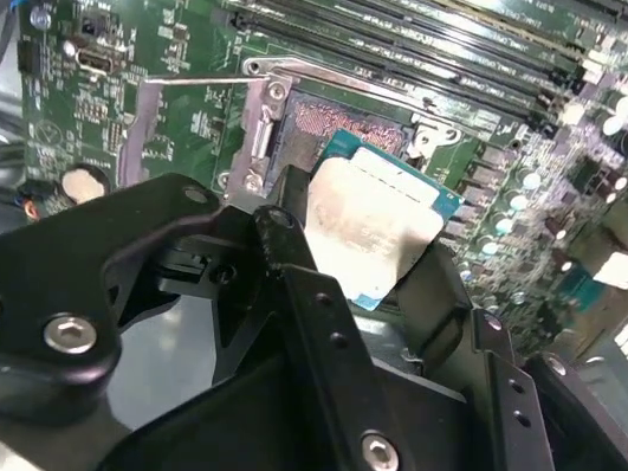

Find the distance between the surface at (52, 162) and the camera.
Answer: Approx. 232 mm.
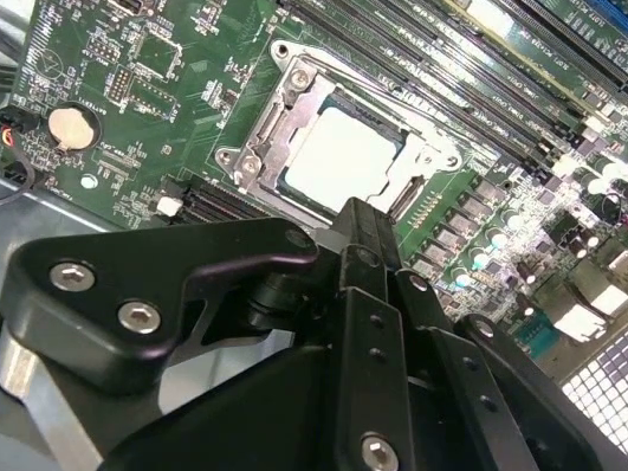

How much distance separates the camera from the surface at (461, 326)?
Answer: Approx. 119 mm.
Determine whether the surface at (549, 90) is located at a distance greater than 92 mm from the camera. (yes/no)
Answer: Yes.
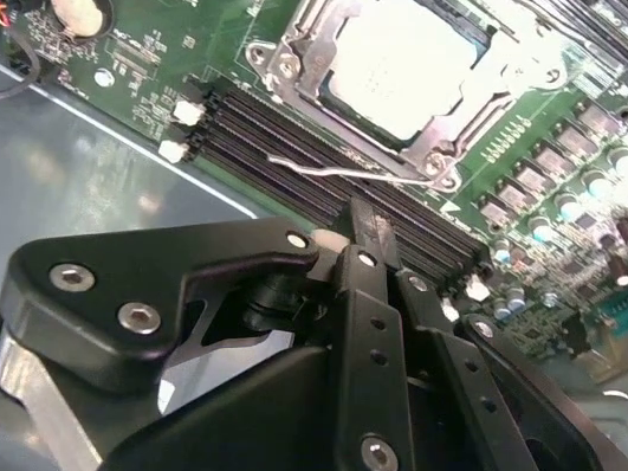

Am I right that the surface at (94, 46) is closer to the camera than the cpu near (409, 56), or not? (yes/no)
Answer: No.
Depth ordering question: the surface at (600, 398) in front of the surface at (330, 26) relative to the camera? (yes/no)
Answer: No.
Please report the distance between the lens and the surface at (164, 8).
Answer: Approx. 182 mm.
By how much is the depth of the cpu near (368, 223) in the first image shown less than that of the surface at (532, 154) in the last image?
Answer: 38 mm.
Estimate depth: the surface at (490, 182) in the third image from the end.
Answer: Approx. 231 mm.
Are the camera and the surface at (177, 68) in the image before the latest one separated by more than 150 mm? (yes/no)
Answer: Yes.
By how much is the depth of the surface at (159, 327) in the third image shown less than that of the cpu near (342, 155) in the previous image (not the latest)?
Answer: 148 mm.
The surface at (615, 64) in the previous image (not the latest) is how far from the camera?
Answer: Approx. 199 mm.
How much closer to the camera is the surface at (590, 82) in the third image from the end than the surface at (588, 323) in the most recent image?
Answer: 38 mm.
